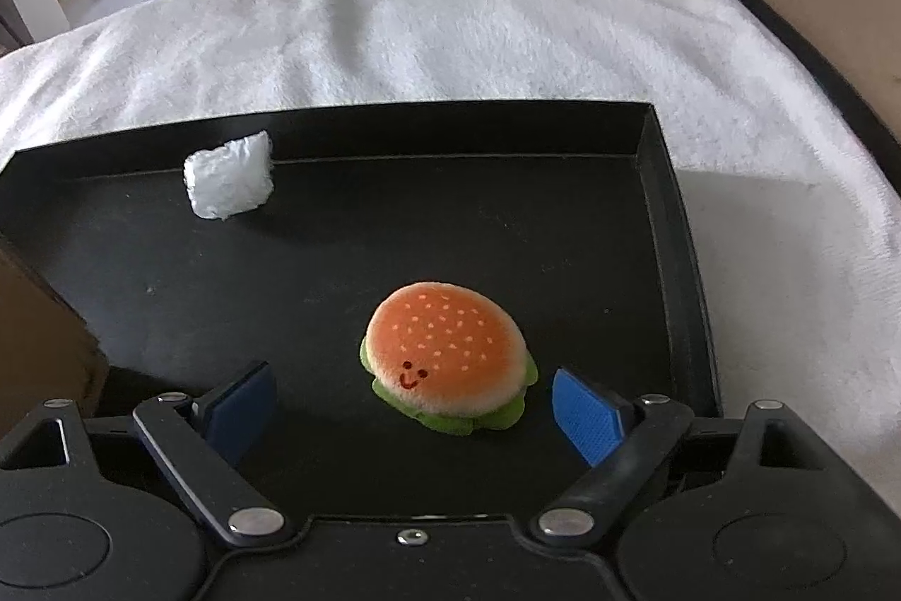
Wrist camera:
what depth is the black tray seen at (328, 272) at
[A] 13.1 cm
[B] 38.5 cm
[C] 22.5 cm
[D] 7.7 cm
C
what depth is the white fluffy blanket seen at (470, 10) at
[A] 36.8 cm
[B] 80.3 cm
A
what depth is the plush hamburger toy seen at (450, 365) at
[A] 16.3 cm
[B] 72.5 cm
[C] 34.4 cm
A
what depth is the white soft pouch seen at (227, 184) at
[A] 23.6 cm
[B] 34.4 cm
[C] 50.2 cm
A
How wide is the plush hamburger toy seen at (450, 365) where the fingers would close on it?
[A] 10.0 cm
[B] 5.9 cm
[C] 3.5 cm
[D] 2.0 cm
B
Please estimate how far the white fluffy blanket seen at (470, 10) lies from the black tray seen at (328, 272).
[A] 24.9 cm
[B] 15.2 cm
A
